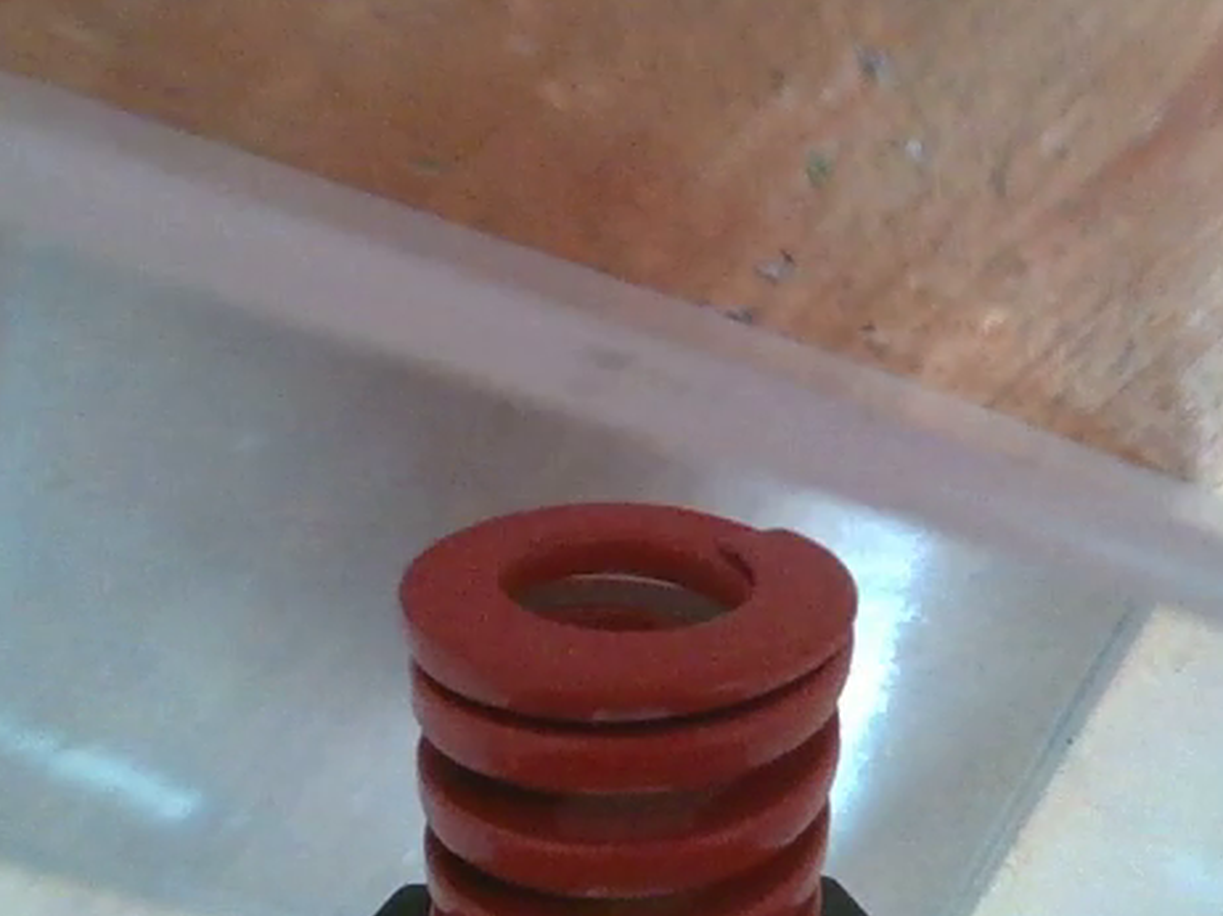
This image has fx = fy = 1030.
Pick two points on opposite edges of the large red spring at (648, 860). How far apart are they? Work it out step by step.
True size ≈ 2.8 cm
Edge pixels: (427, 860), (821, 860)
Size in pixels = 821 − 427 = 394 px
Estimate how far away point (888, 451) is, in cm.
10.8
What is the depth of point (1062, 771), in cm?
12.4
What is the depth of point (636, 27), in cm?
9.3
